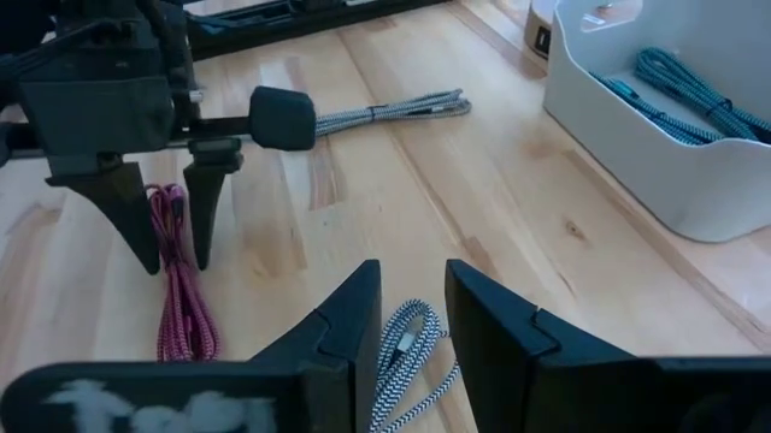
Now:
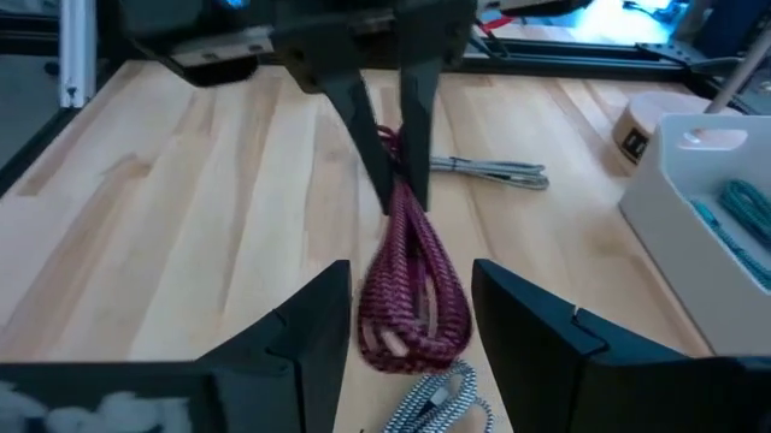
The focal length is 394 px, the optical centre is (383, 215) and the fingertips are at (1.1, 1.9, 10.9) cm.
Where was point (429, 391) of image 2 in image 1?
[396, 336]
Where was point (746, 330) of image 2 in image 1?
[677, 187]
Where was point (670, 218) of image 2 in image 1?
[589, 102]
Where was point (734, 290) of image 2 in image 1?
[658, 153]
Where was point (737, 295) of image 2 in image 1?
[662, 156]
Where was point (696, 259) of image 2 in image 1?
[621, 134]
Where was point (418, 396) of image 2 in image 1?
[387, 343]
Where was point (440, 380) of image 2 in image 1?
[404, 323]
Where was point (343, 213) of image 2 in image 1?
[273, 189]
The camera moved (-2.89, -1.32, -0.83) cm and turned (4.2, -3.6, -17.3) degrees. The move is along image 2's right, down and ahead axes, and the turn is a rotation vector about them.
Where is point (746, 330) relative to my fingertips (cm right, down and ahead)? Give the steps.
In image 1: (677, 187)
Lens distortion: small
Without the rotation = (677, 187) rotated by (-4.2, 3.6, 17.3) degrees = (709, 312)
Parallax in x = 709 − 746 = -37 px
Pixels from centre = 709 − 383 = 326 px
Depth = (focal length × move right − pixels from centre × move ahead) ÷ parallax = (394 × (-2.89) − 326 × (-0.83)) ÷ (-37) = (-1138.66 − (-270.58)) ÷ (-37) = -868.08 ÷ (-37) = 23.5 cm
Right of the camera ≈ 22.0 cm
Down from the camera ≈ 7.0 cm
Offset = (right, down, depth) − fingertips = (22.0, 7.0, 23.5) − (1.1, 1.9, 10.9) = (20.9, 5.1, 12.6) cm
Between the fingers? no
